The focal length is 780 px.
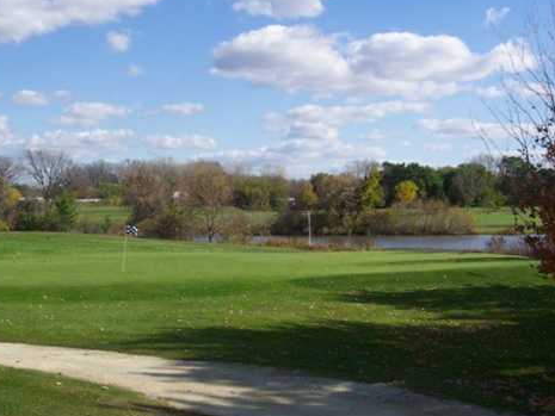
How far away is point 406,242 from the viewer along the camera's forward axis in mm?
60485

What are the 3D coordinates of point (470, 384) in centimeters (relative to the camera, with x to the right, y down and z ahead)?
(274, 251, 1117)

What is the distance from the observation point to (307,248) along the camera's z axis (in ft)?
151

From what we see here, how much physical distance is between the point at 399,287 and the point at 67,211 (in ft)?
129

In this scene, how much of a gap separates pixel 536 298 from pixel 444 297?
2.49m

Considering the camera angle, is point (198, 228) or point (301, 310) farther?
point (198, 228)

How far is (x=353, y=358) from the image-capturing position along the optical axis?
13017 millimetres

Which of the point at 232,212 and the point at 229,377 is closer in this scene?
the point at 229,377

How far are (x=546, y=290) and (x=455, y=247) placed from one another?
32784 millimetres

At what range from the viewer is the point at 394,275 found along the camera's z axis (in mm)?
24121

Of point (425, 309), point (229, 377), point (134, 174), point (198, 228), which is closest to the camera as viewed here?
point (229, 377)

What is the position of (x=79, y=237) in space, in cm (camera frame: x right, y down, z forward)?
(-1095, 165, 4290)

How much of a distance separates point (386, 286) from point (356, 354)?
32.1 ft

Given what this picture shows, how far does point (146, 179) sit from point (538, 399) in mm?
57061

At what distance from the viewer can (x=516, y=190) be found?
12882 mm

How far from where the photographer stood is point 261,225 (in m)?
63.6

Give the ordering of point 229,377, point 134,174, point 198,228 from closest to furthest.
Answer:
point 229,377, point 198,228, point 134,174

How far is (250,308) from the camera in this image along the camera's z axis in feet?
62.4

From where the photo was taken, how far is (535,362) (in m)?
12.8

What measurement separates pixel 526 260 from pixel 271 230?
4163 centimetres

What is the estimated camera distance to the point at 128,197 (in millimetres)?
66447

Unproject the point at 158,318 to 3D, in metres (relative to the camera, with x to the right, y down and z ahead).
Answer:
(-2.59, 2.41, 16.85)
